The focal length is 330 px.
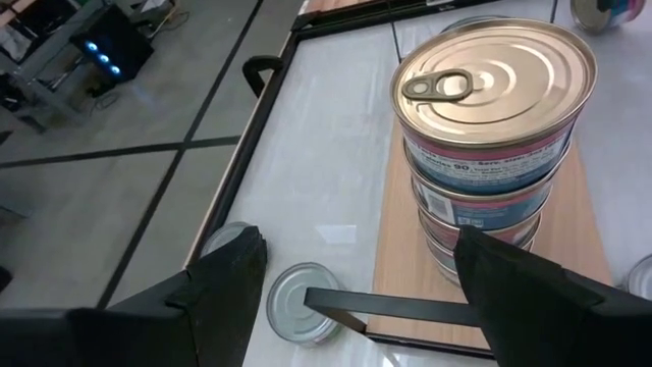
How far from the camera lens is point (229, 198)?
1.767 feet

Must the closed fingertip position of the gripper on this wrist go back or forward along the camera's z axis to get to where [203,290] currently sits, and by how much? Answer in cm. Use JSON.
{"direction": "back", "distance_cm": 4.4}

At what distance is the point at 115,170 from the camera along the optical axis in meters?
2.439

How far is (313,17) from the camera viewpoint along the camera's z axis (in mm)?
803

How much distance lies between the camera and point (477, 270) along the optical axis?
0.297ft

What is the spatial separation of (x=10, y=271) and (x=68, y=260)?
1.673ft

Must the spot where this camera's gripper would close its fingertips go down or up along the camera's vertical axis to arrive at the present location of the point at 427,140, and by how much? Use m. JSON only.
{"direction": "up", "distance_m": 0.040}

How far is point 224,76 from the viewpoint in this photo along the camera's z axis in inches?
106.96

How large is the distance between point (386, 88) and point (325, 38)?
0.865 feet

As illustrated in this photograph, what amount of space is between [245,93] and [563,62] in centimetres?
249.9

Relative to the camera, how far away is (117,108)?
10.074 feet

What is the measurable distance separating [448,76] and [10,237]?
3271mm

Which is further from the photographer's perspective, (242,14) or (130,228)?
(242,14)

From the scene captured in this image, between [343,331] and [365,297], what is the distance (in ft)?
0.664

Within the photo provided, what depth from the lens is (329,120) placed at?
58.0 centimetres

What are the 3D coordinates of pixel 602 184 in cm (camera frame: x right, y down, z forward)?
(30.6, -0.4, 36.4)

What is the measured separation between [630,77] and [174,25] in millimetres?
4459

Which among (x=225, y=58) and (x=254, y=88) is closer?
(x=254, y=88)

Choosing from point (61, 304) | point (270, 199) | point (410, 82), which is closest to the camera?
point (410, 82)

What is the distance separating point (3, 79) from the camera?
9.900 ft

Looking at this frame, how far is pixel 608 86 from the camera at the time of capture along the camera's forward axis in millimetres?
433

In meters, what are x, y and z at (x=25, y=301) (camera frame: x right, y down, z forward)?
(-1.774, 0.667, 1.910)

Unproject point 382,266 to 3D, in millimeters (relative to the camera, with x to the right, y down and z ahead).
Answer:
(57, 84, 351)

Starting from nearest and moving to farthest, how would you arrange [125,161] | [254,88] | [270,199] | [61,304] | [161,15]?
1. [270,199]
2. [254,88]
3. [61,304]
4. [125,161]
5. [161,15]

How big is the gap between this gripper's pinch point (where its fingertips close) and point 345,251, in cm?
32.3

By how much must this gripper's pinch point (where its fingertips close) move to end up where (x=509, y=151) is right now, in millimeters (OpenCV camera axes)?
(65, -34, 26)

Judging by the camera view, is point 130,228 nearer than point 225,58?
Yes
